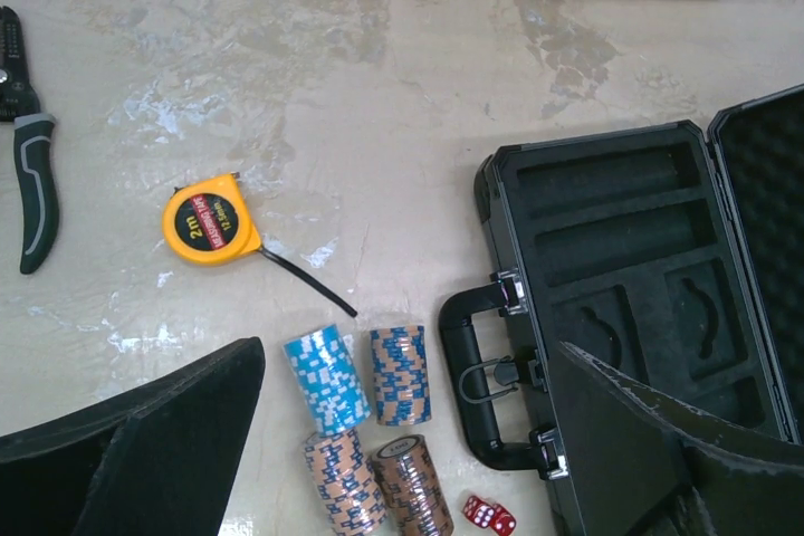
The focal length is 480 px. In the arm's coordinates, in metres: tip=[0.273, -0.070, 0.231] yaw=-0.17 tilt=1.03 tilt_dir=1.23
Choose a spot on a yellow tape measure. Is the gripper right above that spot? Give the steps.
Yellow tape measure: pixel (211, 233)
Where the gripper would land: (341, 350)
Offset right in the image ≈ -0.089 m
Offset up in the image ≈ 0.077 m
Image right, in the arm's axes = (cos(yaw), sin(yaw)) = (cos(-0.17), sin(-0.17)) = (0.986, -0.169)
Image up, in the arm's axes = (-sin(yaw), cos(yaw)) = (0.169, 0.986)
Move = offset right * image right + offset up * image up = -0.089 * (0.986, -0.169) + 0.077 * (0.169, 0.986) = (-0.075, 0.091) m
New position = tip + move = (0.273, -0.070) + (-0.075, 0.091) = (0.198, 0.021) m
Distance to move = sqrt((-0.075)^2 + 0.091^2) = 0.118 m
Lined up (within 0.02 m)? 0.118 >= 0.02, so no
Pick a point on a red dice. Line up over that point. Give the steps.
Red dice: pixel (477, 513)
Where the gripper would land: (341, 350)
Offset right in the image ≈ 0.108 m
Offset up in the image ≈ -0.119 m
Image right, in the arm's axes = (cos(yaw), sin(yaw)) = (cos(-0.17), sin(-0.17)) = (0.986, -0.169)
Image up, in the arm's axes = (-sin(yaw), cos(yaw)) = (0.169, 0.986)
Move = offset right * image right + offset up * image up = 0.108 * (0.986, -0.169) + (-0.119) * (0.169, 0.986) = (0.086, -0.136) m
New position = tip + move = (0.273, -0.070) + (0.086, -0.136) = (0.359, -0.206) m
Distance to move = sqrt(0.086^2 + (-0.136)^2) = 0.161 m
Lined up to begin with (within 0.02 m)? 0.161 >= 0.02, so no
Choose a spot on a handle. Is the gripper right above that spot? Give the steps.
Handle: pixel (34, 125)
Where the gripper would land: (341, 350)
Offset right in the image ≈ -0.203 m
Offset up in the image ≈ 0.142 m
Image right, in the arm's axes = (cos(yaw), sin(yaw)) = (cos(-0.17), sin(-0.17)) = (0.986, -0.169)
Image up, in the arm's axes = (-sin(yaw), cos(yaw)) = (0.169, 0.986)
Move = offset right * image right + offset up * image up = -0.203 * (0.986, -0.169) + 0.142 * (0.169, 0.986) = (-0.176, 0.174) m
New position = tip + move = (0.273, -0.070) + (-0.176, 0.174) = (0.097, 0.104) m
Distance to move = sqrt((-0.176)^2 + 0.174^2) = 0.247 m
Lined up (within 0.02 m)? 0.247 >= 0.02, so no
